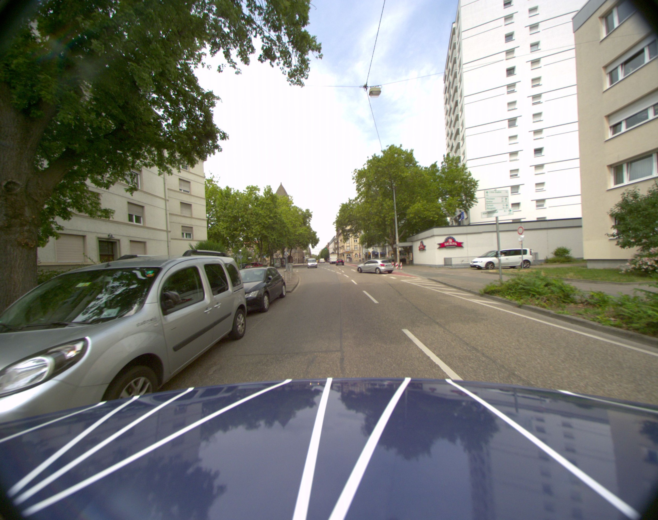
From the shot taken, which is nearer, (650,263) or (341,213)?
(650,263)

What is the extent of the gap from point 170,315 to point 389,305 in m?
7.17

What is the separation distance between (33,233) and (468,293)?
14265 mm

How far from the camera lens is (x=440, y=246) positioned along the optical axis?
81.7ft

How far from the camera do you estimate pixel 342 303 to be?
9290 millimetres

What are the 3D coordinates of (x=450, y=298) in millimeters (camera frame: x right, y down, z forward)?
(5074, 1516, 9716)

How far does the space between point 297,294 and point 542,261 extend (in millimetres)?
26937

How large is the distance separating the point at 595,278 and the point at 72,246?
94.1 ft

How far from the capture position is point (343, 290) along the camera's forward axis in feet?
42.0

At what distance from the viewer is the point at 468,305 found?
27.5 feet

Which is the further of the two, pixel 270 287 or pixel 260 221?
pixel 260 221

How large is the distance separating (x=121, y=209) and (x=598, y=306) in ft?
84.2

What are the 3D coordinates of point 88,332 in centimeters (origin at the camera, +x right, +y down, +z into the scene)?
(-237, 69, 227)

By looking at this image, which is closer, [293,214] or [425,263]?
[425,263]

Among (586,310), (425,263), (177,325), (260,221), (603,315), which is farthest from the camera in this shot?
(260,221)

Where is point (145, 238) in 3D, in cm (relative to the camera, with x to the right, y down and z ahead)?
(-1550, -200, 1940)

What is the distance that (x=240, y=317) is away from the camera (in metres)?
5.14

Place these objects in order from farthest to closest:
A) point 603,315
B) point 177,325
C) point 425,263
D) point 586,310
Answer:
point 425,263
point 586,310
point 603,315
point 177,325

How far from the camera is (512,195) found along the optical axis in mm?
38369

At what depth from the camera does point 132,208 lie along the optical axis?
728 inches

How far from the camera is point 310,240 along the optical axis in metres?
72.3

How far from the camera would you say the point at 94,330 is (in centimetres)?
229

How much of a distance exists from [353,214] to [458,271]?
19187 millimetres
